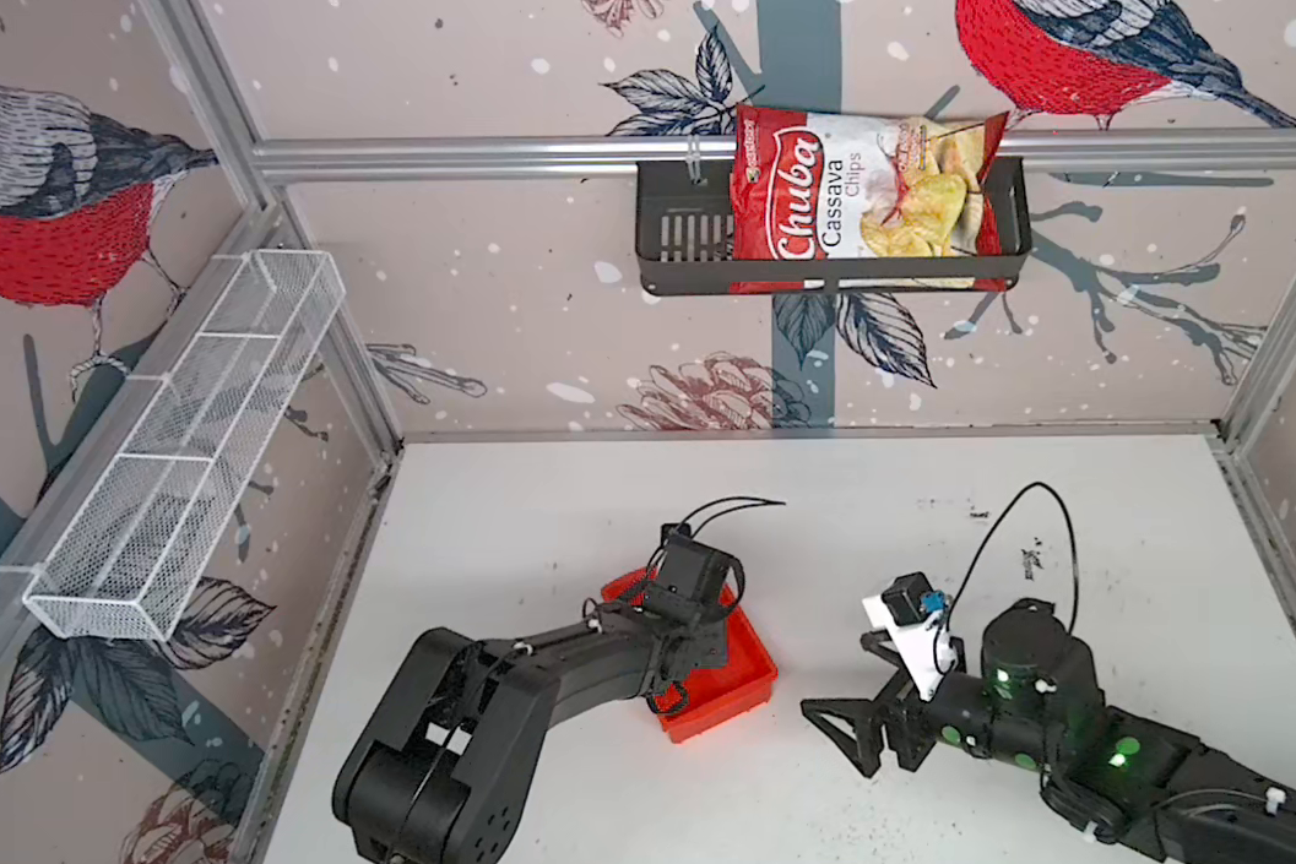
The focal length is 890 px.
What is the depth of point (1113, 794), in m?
0.580
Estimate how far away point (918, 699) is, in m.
0.681
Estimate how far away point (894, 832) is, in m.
0.883
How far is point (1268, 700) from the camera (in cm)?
97.7
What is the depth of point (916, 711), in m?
0.682
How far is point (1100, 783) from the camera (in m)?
0.595
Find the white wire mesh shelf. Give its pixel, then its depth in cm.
(205, 411), 82.6 cm
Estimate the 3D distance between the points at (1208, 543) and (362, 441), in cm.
113.0
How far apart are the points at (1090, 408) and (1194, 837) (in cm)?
81.6
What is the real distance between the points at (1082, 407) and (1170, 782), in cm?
78.5
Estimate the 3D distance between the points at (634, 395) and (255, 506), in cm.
48.2
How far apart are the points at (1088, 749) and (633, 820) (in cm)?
47.7
